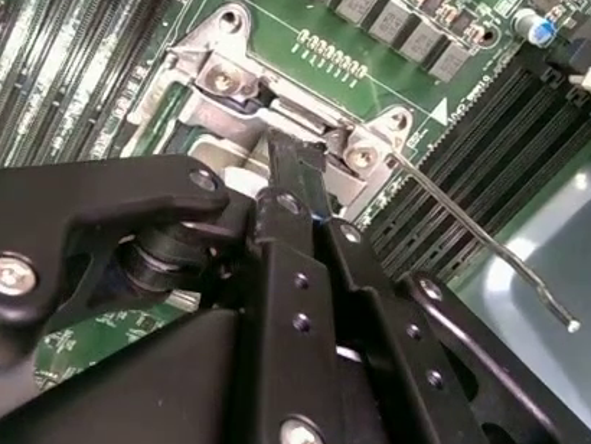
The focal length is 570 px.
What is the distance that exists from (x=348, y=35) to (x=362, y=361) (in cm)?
8.9

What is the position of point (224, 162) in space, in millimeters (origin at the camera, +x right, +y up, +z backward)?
(-20, 17, -157)

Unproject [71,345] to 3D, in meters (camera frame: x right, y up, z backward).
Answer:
(-0.080, -0.044, -0.198)

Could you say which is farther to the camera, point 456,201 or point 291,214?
point 456,201

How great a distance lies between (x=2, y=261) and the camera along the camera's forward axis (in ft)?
0.222

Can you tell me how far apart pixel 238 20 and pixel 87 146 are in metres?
0.054

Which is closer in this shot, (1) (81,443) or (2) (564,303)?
(1) (81,443)

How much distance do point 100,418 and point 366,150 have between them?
0.384 ft

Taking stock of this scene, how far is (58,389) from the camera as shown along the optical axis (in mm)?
63

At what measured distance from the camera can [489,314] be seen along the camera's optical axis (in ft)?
0.646

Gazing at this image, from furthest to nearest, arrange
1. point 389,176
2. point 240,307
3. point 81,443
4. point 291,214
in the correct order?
1. point 389,176
2. point 291,214
3. point 240,307
4. point 81,443

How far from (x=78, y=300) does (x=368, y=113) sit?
0.326 feet

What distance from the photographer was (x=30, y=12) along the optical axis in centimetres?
13.1

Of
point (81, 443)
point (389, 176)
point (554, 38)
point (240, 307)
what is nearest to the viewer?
point (81, 443)

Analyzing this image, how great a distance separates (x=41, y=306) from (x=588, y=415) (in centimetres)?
14.9

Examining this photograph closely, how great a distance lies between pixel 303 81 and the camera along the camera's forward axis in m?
0.154

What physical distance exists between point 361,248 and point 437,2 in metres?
0.069

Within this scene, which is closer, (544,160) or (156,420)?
(156,420)

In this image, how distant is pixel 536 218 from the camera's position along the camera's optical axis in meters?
0.196

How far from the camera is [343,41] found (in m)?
0.150

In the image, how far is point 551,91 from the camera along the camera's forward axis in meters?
0.164

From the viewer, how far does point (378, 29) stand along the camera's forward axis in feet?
0.467

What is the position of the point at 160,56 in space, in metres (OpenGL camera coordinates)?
(-0.035, 0.043, -0.144)
